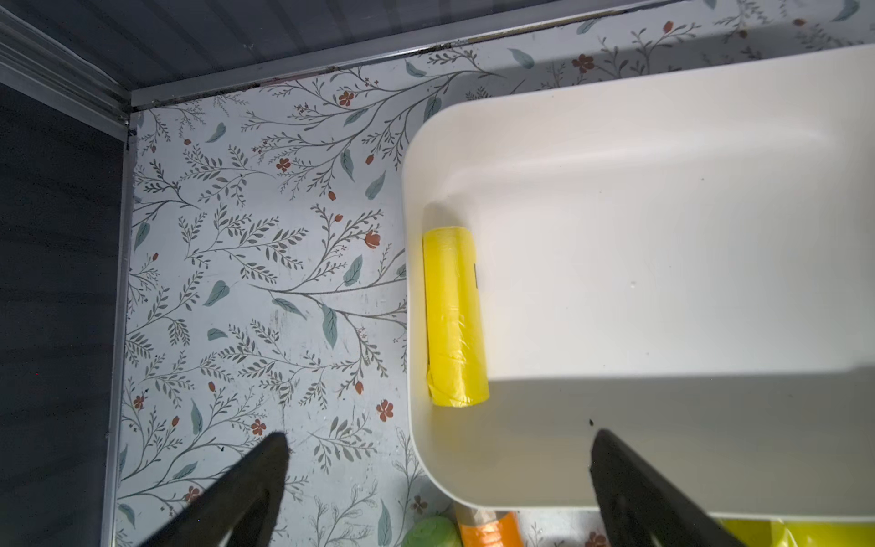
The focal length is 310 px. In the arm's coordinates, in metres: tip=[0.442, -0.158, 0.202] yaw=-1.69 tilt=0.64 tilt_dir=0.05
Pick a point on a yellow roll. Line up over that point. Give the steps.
Yellow roll: at (457, 361)
Going straight down, the gripper lands at: (459, 377)
Offset right in the image ≈ -0.001 m
Offset up in the image ≈ 0.011 m
Image right, in the arm's axes = (cos(yaw), sin(yaw)) = (cos(-1.69), sin(-1.69)) = (-0.119, -0.993)
Image up, in the arm's axes = (-sin(yaw), cos(yaw)) = (0.993, -0.119)
Move = offset right × image right + offset up × image up = -0.001 × (-0.119, -0.993) + 0.011 × (0.993, -0.119) = (0.011, 0.000) m
Goal = tip + move = (0.442, -0.158) + (0.011, 0.000) = (0.453, -0.158) m
Distance to move = √(0.011² + 0.000²) = 0.011 m
Lined up to begin with (within 0.02 m)? 0.011 < 0.02, so yes
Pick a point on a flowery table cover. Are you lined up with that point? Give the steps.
Flowery table cover: at (265, 340)
Going straight down, the gripper lands at: (459, 377)
Offset right in the image ≈ -0.193 m
Offset up in the image ≈ 0.023 m
Image right, in the arm's axes = (cos(yaw), sin(yaw)) = (cos(-1.69), sin(-1.69)) = (-0.119, -0.993)
Image up, in the arm's axes = (-sin(yaw), cos(yaw)) = (0.993, -0.119)
Move = offset right × image right + offset up × image up = -0.193 × (-0.119, -0.993) + 0.023 × (0.993, -0.119) = (0.046, 0.189) m
Goal = tip + move = (0.442, -0.158) + (0.046, 0.189) = (0.488, 0.031) m
Distance to move = √(0.046² + 0.189²) = 0.195 m
Lined up (within 0.02 m)? 0.195 ≥ 0.02, so no
